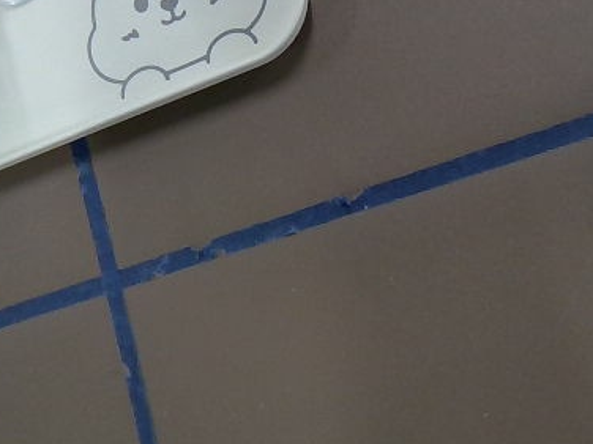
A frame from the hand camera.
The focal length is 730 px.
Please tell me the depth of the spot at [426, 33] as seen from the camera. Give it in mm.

The spot at [426, 33] sits about 328 millimeters away.

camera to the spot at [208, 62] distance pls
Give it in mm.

The spot at [208, 62] sits about 363 millimeters away.

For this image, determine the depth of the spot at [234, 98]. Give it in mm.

360 millimeters.

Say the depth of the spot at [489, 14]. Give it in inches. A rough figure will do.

About 13 inches from the camera.

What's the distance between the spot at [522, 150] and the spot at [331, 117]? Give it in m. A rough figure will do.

It comes to 0.09 meters.

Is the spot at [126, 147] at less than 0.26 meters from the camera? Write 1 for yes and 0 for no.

0

